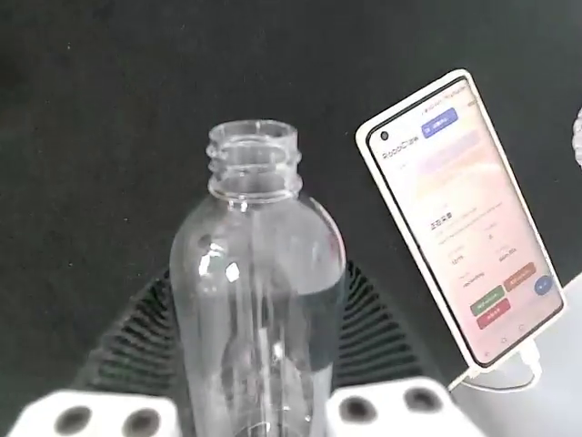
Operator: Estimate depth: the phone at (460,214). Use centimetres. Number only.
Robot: 22.3
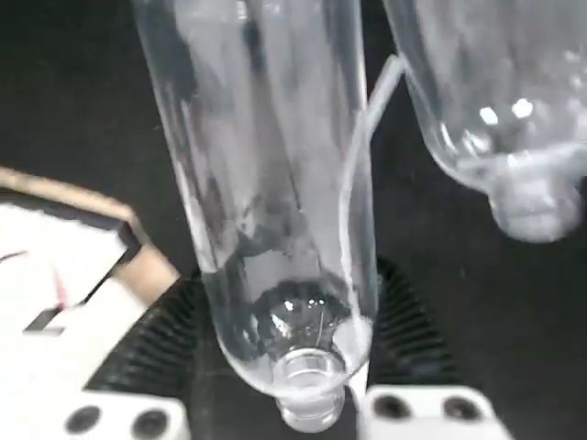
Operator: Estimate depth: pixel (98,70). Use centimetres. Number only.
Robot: 13.7
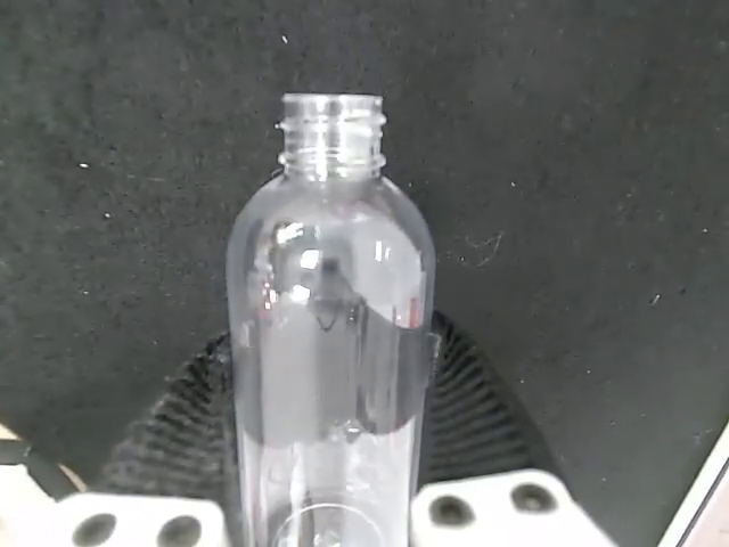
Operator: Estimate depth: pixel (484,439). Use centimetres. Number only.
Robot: 9.2
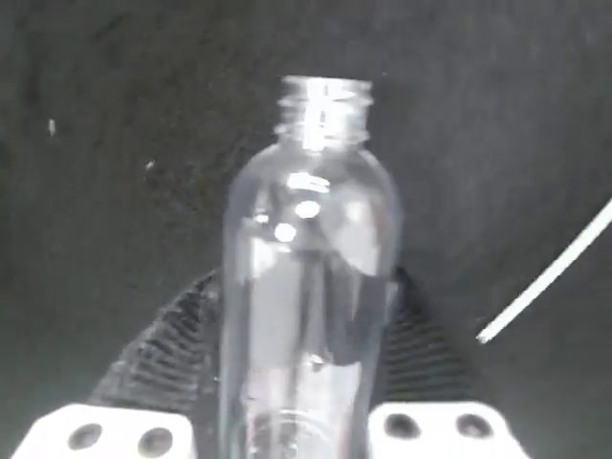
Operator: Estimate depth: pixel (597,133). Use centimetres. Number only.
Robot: 12.1
